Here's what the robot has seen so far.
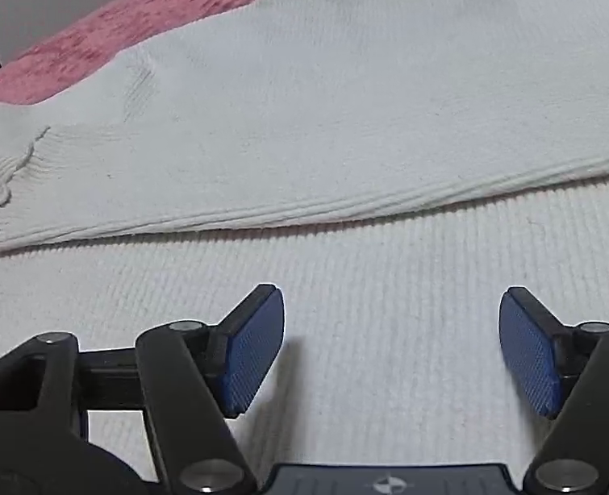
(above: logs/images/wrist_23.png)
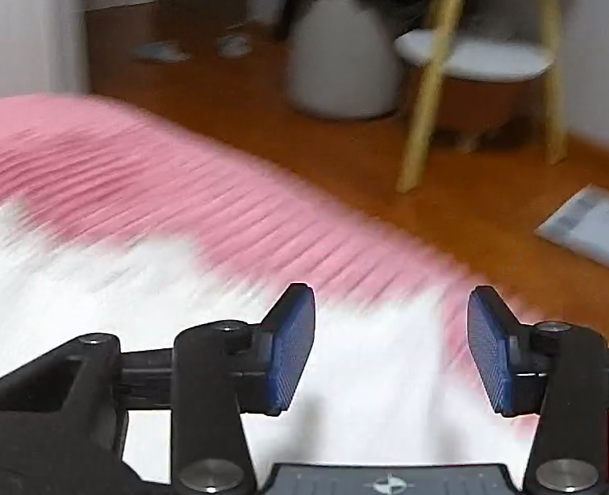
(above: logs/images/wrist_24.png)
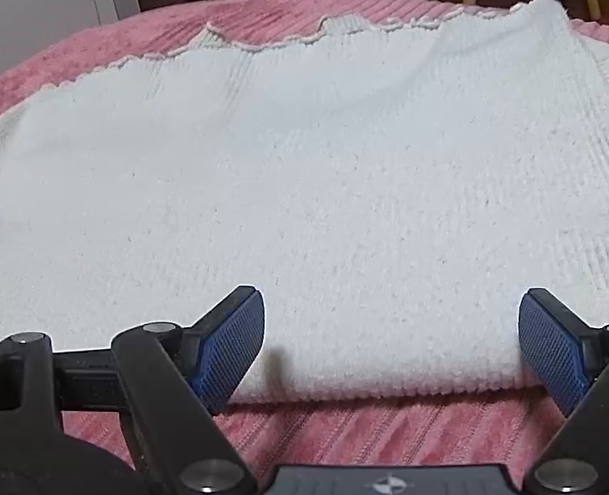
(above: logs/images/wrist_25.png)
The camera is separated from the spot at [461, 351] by 16.6 centimetres.
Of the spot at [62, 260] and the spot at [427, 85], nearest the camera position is the spot at [62, 260].
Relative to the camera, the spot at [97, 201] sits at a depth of 28.1 centimetres.
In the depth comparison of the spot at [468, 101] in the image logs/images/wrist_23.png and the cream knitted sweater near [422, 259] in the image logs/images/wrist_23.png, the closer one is the cream knitted sweater near [422, 259] in the image logs/images/wrist_23.png.
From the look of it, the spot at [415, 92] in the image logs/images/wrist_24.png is 155.6 centimetres from the camera.
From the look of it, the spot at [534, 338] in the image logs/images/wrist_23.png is 10.6 centimetres from the camera.
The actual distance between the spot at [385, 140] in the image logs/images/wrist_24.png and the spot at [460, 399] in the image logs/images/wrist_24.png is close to 145.6 centimetres.
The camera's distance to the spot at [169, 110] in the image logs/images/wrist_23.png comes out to 29.6 centimetres.
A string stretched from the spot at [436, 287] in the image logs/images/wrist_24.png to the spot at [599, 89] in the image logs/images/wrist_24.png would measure 138.6 centimetres.
